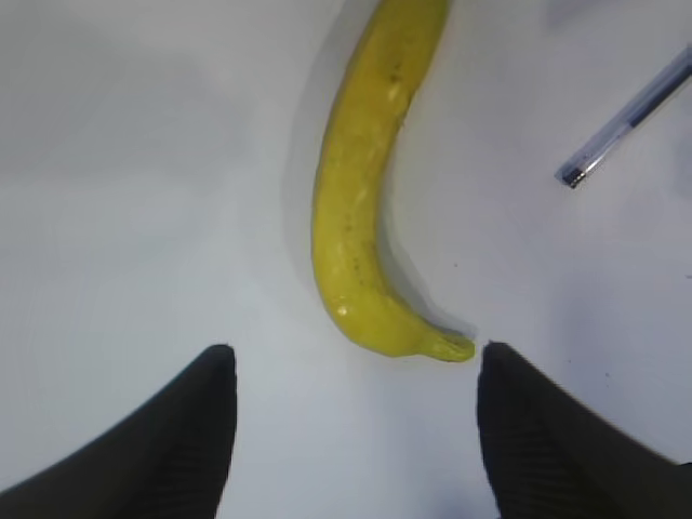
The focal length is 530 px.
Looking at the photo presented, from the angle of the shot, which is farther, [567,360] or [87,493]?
[567,360]

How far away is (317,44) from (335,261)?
4.10 inches

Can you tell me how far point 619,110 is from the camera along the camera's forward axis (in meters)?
0.255

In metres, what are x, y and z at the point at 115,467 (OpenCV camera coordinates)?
(-0.031, 0.030, 0.072)

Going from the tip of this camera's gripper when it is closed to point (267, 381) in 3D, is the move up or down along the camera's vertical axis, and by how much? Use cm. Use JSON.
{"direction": "down", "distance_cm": 4.8}

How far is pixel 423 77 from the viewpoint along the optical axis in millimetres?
230

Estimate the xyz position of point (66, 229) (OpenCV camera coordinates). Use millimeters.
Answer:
(-150, -6, 287)

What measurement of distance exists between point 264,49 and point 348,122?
0.214ft

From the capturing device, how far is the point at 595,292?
27.8cm

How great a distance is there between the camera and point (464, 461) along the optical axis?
309mm

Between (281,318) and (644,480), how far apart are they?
0.236 m

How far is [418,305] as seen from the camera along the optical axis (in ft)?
0.937

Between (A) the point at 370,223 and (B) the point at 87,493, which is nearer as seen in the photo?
(B) the point at 87,493

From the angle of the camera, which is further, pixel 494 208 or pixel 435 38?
pixel 494 208

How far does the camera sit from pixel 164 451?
0.079 metres

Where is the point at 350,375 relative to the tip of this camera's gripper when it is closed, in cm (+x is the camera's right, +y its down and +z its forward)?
(0.0, 4.4, 17.8)

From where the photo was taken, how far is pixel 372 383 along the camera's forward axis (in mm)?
299

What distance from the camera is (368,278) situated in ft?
0.815

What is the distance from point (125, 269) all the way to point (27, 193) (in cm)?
6.4

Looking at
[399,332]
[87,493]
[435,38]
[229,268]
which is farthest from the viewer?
[229,268]

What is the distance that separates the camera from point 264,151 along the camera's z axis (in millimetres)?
270

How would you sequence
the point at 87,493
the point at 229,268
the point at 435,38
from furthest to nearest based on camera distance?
1. the point at 229,268
2. the point at 435,38
3. the point at 87,493

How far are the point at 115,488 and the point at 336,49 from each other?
8.90 inches

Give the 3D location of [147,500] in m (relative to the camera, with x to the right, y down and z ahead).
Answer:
(-0.027, 0.035, 0.072)

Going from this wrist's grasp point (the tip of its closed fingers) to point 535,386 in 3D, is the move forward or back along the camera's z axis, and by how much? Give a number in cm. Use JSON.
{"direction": "back", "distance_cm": 2.4}

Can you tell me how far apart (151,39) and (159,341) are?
0.524 feet

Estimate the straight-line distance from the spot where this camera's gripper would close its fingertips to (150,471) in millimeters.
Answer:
55
